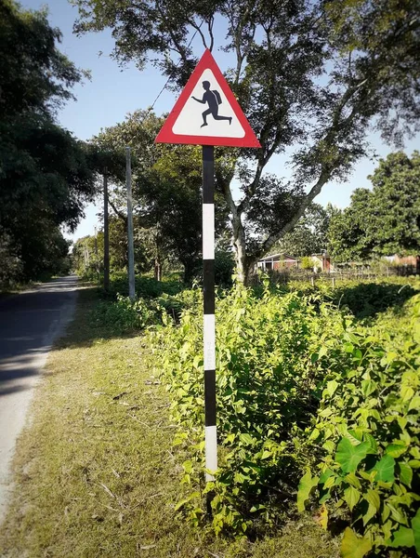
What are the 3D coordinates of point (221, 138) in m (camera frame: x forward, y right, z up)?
(2.71, 0.08, 0.98)

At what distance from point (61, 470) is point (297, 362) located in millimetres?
2286

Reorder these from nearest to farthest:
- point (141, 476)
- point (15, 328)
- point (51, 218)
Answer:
point (141, 476) → point (15, 328) → point (51, 218)

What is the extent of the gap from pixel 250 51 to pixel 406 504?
1632 centimetres

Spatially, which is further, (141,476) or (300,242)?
(300,242)

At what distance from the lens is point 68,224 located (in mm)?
19875

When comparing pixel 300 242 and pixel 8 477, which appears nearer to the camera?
pixel 8 477

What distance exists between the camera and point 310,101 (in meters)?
15.1

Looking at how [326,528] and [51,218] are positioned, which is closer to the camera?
[326,528]

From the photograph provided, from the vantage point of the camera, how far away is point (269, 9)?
14.5m

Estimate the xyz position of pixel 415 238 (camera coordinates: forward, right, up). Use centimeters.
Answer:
(3922, 2074, 407)

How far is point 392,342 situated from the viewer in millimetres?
2549

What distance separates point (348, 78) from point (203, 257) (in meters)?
14.9

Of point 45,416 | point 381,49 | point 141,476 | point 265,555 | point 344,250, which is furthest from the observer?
point 344,250

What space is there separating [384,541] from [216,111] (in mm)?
2689

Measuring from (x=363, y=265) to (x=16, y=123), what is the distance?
32.4 meters

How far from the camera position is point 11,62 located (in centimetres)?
1580

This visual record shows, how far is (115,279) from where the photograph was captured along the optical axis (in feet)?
92.8

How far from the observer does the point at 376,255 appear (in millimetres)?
42250

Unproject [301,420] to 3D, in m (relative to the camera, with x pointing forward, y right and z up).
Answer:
(3.63, 0.85, -1.32)

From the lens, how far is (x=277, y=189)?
16.9 m

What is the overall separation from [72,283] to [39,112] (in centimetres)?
2762

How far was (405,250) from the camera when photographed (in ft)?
131
